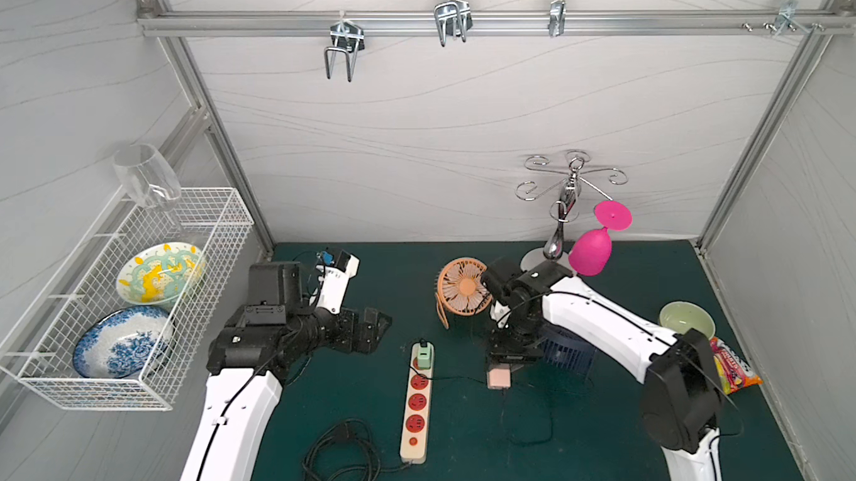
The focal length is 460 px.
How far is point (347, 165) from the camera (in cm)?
107.8
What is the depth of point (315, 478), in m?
0.82
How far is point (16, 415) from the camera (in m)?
0.54
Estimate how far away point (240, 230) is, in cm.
78.6
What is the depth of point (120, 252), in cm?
70.2
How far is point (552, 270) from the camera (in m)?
0.68
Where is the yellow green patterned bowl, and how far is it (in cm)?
(162, 275), 72.4 cm
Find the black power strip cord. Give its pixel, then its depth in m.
(357, 465), 0.840 m
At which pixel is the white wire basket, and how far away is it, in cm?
(126, 320), 64.2 cm
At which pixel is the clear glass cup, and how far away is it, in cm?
(139, 165), 64.7 cm
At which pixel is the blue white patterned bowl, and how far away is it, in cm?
(124, 342), 64.4 cm
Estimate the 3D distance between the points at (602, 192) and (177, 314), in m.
0.77
